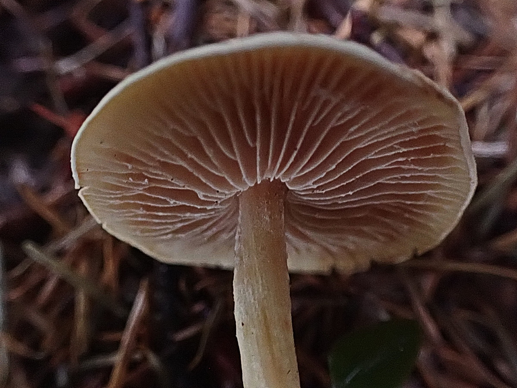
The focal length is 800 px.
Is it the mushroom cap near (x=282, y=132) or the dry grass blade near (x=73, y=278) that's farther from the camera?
the dry grass blade

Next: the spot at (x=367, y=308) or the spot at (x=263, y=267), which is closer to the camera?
the spot at (x=263, y=267)

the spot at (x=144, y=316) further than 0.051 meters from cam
yes

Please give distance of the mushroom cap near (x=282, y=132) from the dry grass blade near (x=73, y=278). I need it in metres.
roughly 0.038 meters

